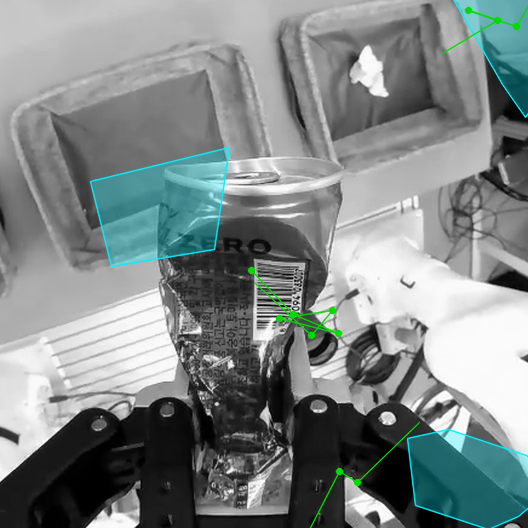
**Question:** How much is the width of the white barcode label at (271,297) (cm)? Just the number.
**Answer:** 1.3

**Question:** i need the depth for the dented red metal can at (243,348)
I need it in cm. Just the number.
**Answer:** 11.7

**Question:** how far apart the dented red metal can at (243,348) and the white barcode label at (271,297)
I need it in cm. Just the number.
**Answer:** 1.6

